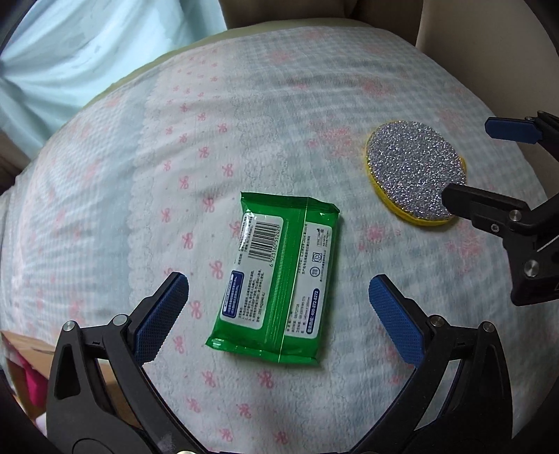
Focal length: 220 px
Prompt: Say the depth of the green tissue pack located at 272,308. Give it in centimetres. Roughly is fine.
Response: ~13 cm

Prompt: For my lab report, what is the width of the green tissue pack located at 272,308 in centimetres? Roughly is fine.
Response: ~6 cm

